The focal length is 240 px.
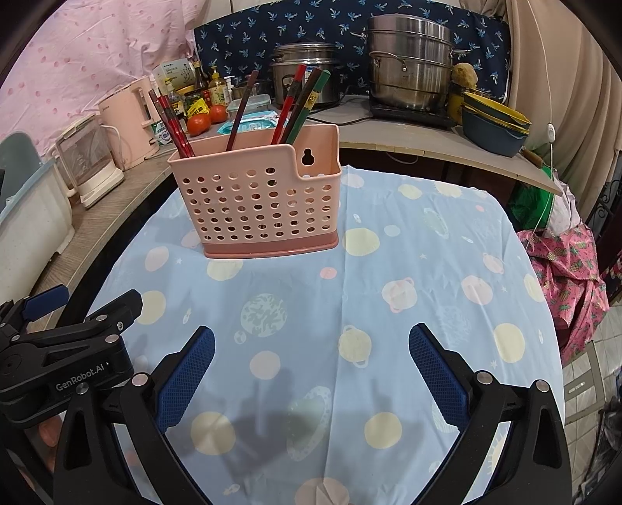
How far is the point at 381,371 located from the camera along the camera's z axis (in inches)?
7.93

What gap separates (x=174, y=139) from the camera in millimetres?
217

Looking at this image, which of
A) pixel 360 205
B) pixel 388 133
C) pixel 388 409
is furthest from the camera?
pixel 388 133

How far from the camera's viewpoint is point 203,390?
0.194m

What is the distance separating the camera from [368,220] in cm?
34.2

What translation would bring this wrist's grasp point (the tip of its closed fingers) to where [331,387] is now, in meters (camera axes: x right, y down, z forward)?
(0.016, 0.077, 0.067)

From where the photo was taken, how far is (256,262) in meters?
0.297

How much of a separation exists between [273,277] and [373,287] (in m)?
0.116

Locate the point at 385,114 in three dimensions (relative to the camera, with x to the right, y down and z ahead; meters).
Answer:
(0.216, -0.438, 0.602)

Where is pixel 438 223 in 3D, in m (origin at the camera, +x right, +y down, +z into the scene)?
(0.196, -0.059, 0.336)

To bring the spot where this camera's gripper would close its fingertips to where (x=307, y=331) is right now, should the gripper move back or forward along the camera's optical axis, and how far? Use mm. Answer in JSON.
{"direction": "forward", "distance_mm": 105}

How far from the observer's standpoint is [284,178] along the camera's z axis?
230 mm

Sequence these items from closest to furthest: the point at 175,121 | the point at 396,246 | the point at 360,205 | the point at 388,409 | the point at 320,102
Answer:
the point at 388,409 < the point at 175,121 < the point at 396,246 < the point at 360,205 < the point at 320,102

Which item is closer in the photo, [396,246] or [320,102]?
[396,246]

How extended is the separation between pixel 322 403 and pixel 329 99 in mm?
868

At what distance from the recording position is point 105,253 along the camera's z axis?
0.314 meters

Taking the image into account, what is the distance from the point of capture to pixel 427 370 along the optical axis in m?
0.084

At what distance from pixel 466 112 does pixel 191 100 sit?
987 millimetres

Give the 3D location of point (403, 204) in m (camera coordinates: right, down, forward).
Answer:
(0.147, -0.091, 0.365)

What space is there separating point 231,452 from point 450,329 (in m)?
0.248

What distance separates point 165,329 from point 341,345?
0.658 ft

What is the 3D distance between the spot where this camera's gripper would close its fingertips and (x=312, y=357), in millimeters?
102

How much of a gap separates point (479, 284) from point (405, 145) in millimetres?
379

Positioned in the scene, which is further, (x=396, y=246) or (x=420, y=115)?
(x=420, y=115)

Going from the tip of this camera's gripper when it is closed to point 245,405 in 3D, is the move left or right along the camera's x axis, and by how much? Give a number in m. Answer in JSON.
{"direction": "left", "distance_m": 0.063}

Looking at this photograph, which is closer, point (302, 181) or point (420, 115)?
point (302, 181)

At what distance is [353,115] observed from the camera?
654 mm
